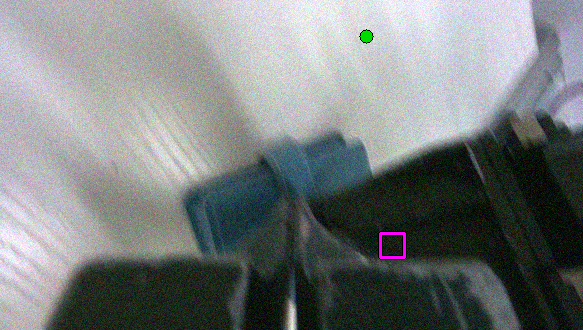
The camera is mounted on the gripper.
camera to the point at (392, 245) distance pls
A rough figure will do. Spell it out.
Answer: one hundred twenty-six millimetres
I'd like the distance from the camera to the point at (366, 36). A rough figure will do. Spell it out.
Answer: two hundred millimetres
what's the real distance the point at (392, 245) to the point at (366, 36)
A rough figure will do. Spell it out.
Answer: one hundred forty-three millimetres
